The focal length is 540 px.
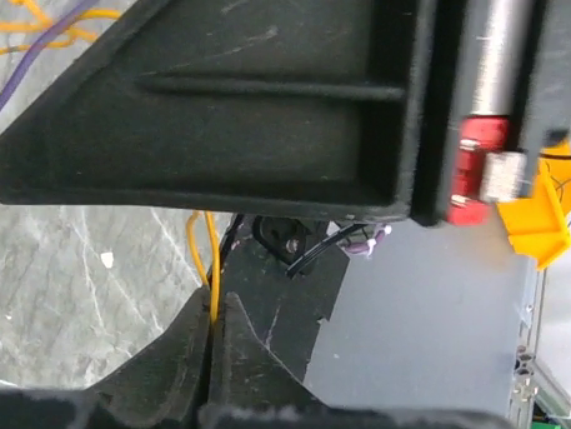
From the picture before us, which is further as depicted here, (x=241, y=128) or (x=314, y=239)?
(x=314, y=239)

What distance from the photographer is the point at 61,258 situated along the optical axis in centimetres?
30.8

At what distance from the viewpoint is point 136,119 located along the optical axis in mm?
103

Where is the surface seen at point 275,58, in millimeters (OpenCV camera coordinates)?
(-2, -30, 104)

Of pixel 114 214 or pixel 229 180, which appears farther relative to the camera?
pixel 114 214

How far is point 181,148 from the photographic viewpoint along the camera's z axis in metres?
0.106

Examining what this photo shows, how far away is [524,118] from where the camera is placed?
0.095 meters

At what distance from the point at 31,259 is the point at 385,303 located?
34.9 cm

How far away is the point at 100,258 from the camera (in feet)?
1.071

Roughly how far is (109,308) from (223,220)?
11.3cm

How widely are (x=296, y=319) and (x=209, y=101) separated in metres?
0.355

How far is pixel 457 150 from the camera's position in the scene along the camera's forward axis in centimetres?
9.6

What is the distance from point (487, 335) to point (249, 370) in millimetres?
677

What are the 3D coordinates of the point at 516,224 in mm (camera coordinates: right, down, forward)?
(313, 15, 760)

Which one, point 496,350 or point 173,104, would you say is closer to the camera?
point 173,104

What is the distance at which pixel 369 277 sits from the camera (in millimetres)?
523

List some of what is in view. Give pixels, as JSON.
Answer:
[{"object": "single yellow cable", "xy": [215, 260]}]

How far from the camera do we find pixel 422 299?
59.4 cm
